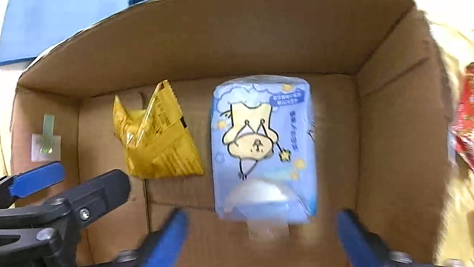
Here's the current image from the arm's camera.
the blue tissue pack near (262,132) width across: 6.7 cm
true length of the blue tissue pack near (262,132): 9.5 cm
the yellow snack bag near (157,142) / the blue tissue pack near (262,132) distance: 7.6 cm
